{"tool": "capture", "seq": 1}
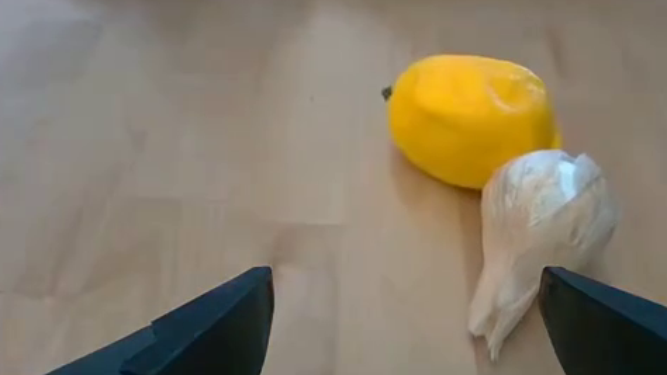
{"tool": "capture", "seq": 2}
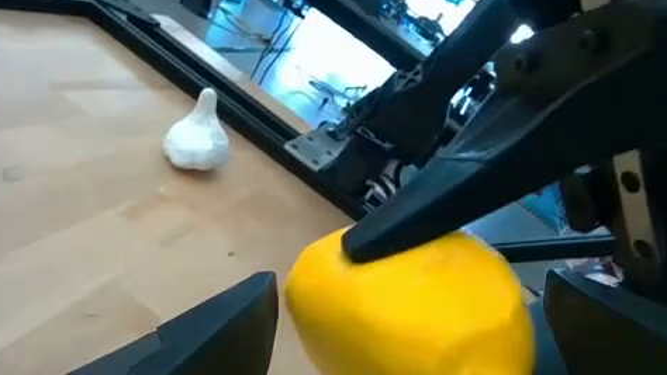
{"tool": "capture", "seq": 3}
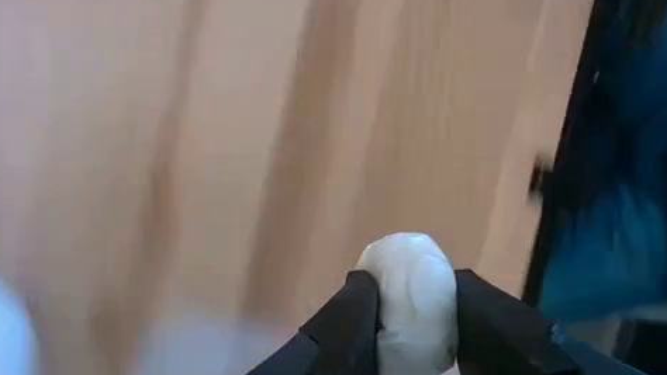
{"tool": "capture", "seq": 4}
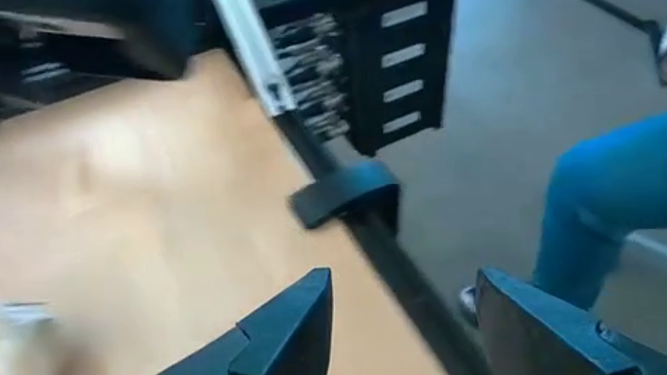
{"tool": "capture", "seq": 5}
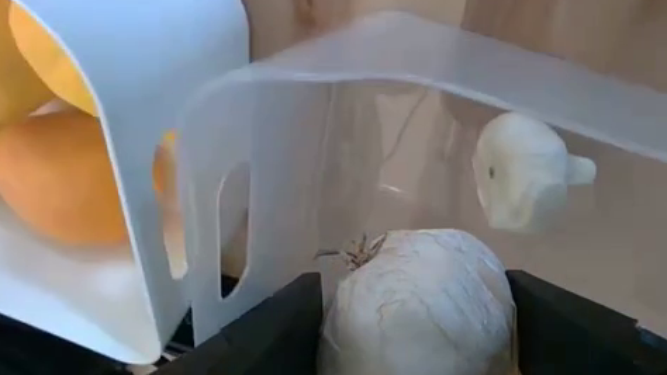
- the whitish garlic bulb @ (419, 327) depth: 8 cm
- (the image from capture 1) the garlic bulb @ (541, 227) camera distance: 14 cm
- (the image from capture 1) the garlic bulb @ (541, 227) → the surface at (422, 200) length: 6 cm
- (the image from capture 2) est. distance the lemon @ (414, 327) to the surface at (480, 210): 3 cm
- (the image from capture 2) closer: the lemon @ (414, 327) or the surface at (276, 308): the lemon @ (414, 327)
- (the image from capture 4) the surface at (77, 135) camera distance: 34 cm
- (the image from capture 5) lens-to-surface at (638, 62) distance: 13 cm
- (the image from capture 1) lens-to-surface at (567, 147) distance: 20 cm
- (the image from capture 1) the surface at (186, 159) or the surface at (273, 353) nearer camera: the surface at (273, 353)
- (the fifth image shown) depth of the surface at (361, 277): 9 cm
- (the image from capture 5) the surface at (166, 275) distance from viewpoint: 15 cm
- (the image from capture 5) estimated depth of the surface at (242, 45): 17 cm
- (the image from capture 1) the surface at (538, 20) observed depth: 27 cm
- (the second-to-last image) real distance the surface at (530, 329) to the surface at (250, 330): 5 cm
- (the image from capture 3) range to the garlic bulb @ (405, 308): 9 cm
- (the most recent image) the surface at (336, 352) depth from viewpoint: 9 cm
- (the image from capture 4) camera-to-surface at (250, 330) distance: 7 cm
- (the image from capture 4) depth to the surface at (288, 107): 32 cm
